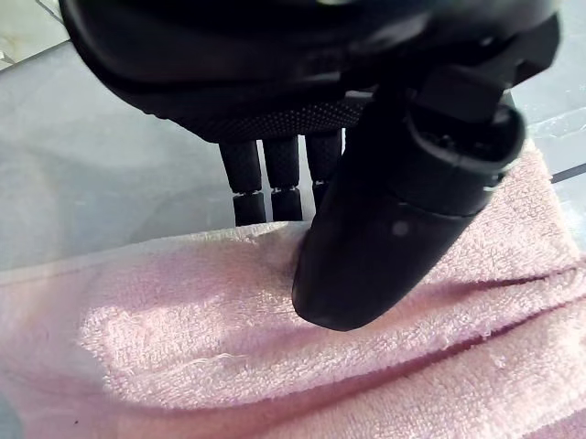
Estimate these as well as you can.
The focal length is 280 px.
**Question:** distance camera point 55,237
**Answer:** Roughly 20 cm from the viewpoint.

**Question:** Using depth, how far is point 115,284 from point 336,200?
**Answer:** About 10 cm, straight-line.

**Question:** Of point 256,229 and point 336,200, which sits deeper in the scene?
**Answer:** Point 256,229 sits farther back.

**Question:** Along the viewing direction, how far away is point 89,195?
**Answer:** Approximately 20 cm.

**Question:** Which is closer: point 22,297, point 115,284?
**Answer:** Point 115,284, it seems.

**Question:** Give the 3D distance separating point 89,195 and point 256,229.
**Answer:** 17 cm or so.

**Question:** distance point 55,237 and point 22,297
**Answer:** About 7 cm, straight-line.

